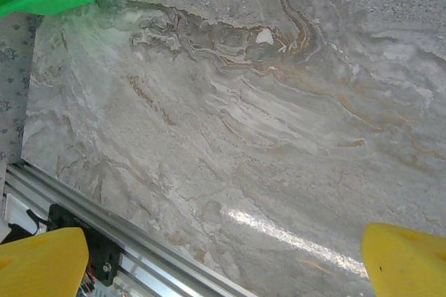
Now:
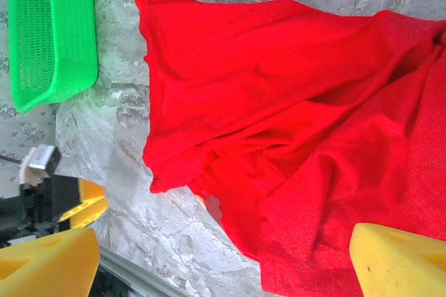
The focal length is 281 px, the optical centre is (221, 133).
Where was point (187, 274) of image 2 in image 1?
[208, 245]
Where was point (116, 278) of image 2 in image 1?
[105, 237]
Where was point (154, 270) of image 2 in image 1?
[161, 235]
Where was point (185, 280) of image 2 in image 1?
[204, 251]
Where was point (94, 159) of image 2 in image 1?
[88, 94]
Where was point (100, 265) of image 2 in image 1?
[84, 220]
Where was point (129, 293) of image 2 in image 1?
[122, 255]
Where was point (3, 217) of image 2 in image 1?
out of view
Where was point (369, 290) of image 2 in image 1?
on the gripper
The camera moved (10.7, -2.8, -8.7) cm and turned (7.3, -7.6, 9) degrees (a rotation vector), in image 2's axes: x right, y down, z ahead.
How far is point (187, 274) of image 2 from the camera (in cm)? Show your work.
Match in image 1: (208, 245)
Lens distortion: small
Without the rotation = (208, 245) rotated by (-7.3, 7.6, -9) degrees = (268, 288)
Parallax in x = 268 - 187 = 81 px
Pixels from centre = 268 - 221 = 47 px
Depth = (focal length · move right - pixels from centre · move ahead) / parallax = (281 · 10.7 - 47 · (-8.7)) / 81 = (3006.7 - (-408.9)) / 81 = 3415.6 / 81 = 42.2 cm
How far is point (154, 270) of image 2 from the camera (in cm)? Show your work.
Match in image 1: (161, 235)
Lens distortion: small
Without the rotation = (161, 235) rotated by (-7.3, 7.6, -9) degrees = (217, 281)
Parallax in x = 217 - 154 = 63 px
Pixels from centre = 217 - 221 = -4 px
Depth = (focal length · move right - pixels from centre · move ahead) / parallax = (281 · 10.7 - (-4) · (-8.7)) / 63 = (3006.7 - 34.8) / 63 = 2971.9 / 63 = 47.2 cm
